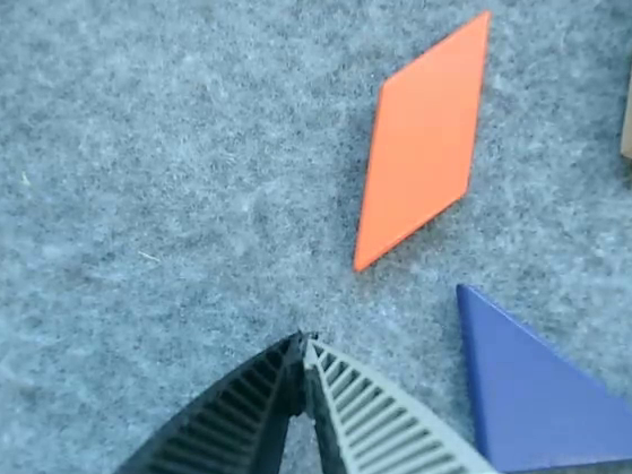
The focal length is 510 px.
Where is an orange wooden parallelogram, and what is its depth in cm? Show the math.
Position in the image: (424, 136)
Edge pixels: (372, 133), (472, 149)
Apparent span = √((472 - 372)² + (149 - 133)²) = 101 px
Real span ≈ 2.5 cm
Depth = focal length × real span / apparent span = 510 × 2.5 / 101 = 12.6 cm
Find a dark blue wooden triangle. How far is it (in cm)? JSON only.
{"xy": [543, 390], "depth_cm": 12.1}
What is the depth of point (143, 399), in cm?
13.1
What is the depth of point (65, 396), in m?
0.131
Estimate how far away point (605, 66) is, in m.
0.136
